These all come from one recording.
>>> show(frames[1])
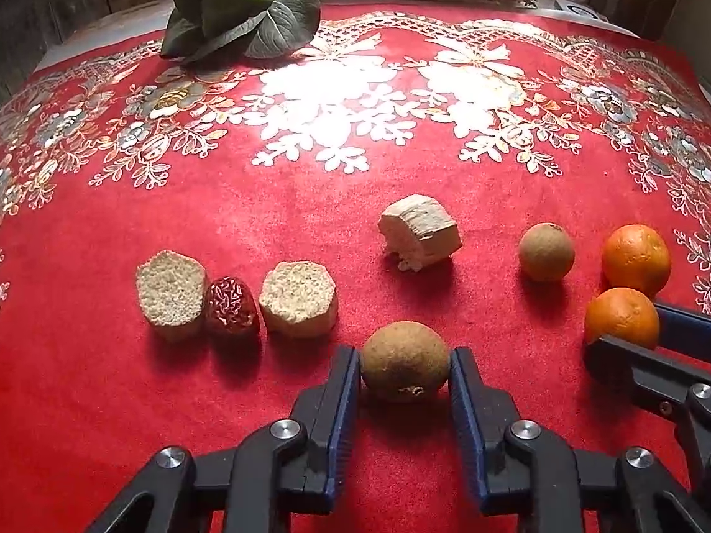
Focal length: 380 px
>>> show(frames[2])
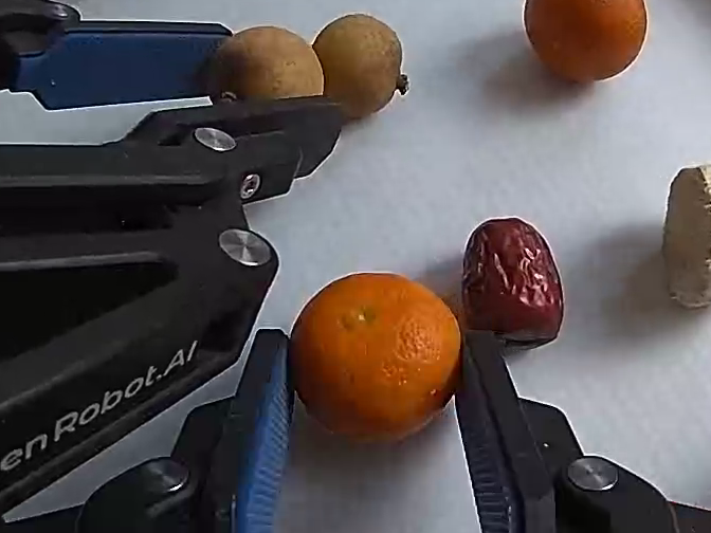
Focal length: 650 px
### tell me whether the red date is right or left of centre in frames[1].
left

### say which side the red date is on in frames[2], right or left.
right

